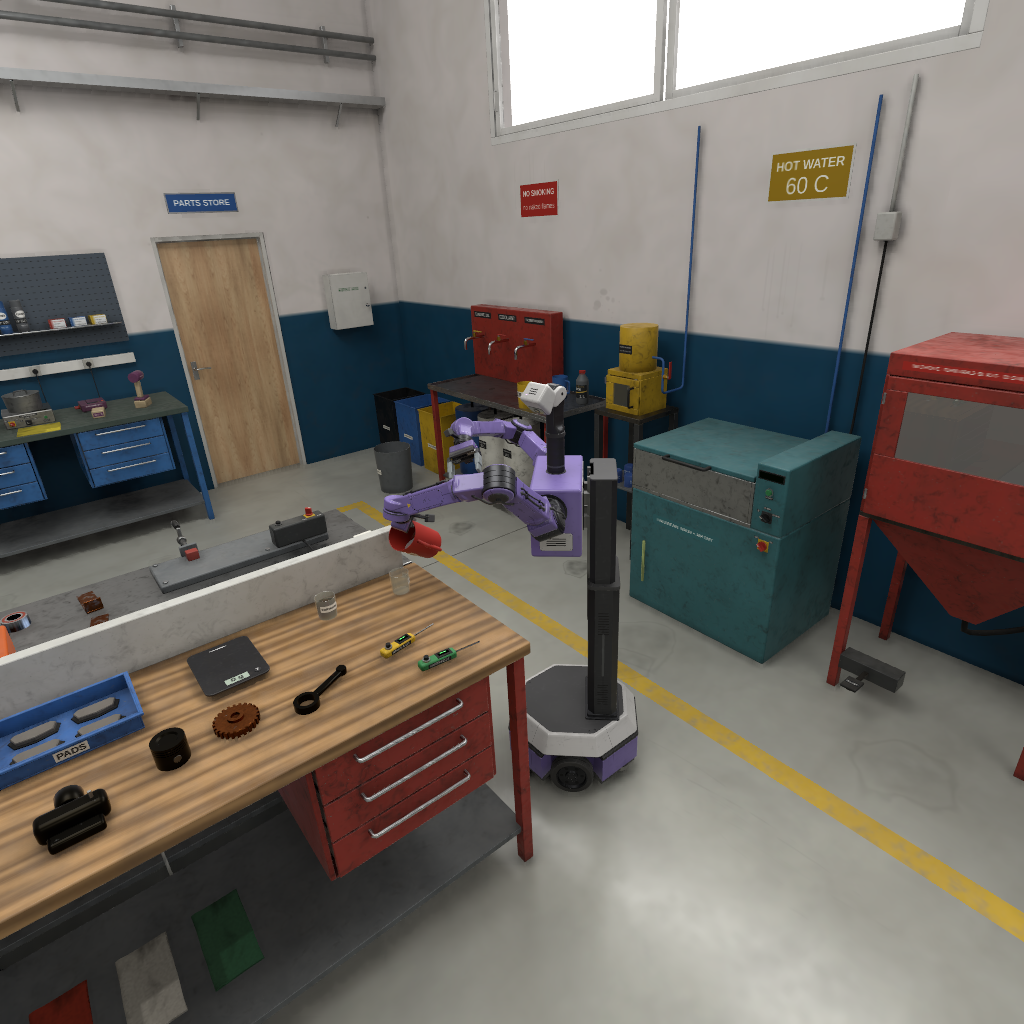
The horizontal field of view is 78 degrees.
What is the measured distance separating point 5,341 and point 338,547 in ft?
13.01

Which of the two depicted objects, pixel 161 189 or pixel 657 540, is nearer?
pixel 657 540

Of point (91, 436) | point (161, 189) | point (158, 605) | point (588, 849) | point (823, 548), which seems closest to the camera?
point (158, 605)

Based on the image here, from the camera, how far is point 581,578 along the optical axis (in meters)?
3.88

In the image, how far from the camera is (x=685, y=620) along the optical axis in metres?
3.37

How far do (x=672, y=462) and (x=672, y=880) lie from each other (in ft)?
5.76

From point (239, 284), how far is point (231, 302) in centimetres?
16.4

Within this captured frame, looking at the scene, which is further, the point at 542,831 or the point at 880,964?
the point at 542,831

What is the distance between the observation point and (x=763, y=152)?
120.32 inches

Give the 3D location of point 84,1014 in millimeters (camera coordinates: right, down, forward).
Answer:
(-1111, 1306, 1653)

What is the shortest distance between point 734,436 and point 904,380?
1053 mm

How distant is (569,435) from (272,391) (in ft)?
9.20

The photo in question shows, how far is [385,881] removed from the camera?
195.5cm

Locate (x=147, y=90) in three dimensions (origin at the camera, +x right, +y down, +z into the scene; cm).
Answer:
(-252.5, -292.0, 440.4)

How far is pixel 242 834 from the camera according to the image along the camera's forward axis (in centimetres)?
232.7

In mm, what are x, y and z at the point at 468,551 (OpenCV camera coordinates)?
(-292, 266, 4273)

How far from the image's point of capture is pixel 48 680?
164.0 centimetres

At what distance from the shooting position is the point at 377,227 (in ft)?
19.01

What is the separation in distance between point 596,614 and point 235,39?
5063 millimetres

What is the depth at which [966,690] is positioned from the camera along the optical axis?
2835 millimetres

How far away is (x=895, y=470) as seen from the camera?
2399 mm

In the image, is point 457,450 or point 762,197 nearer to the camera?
point 457,450

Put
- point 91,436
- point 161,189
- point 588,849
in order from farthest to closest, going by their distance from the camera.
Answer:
point 161,189, point 91,436, point 588,849
